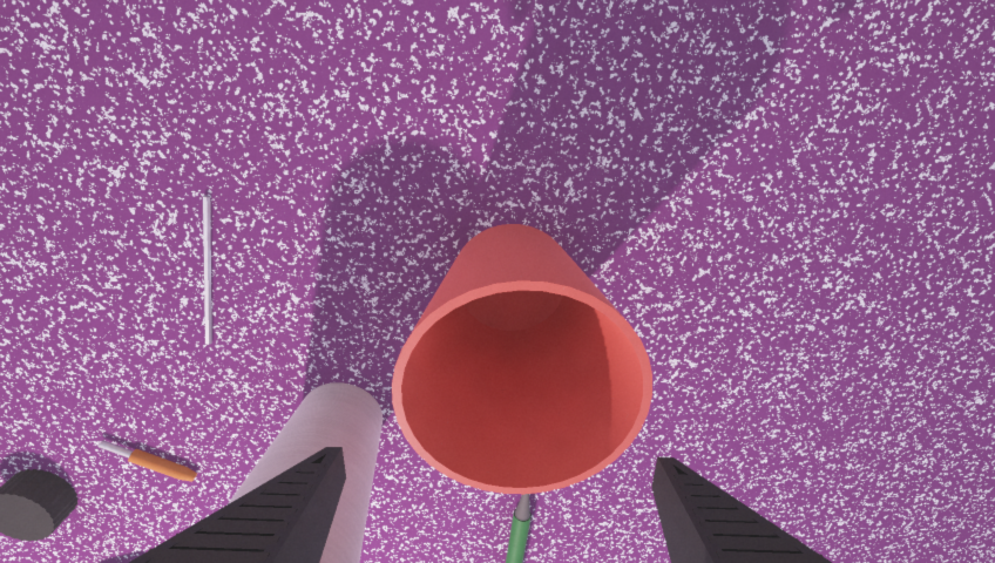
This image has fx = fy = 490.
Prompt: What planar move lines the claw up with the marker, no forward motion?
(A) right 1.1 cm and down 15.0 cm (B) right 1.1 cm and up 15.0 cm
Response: (A)

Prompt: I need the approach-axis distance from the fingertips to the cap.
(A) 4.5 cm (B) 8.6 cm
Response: (B)

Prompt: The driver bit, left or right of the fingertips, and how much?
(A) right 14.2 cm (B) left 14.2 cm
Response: (B)

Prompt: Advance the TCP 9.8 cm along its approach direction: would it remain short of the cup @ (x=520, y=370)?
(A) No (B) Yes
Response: (A)

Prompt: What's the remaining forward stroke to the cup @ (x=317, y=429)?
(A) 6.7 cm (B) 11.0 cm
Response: (A)

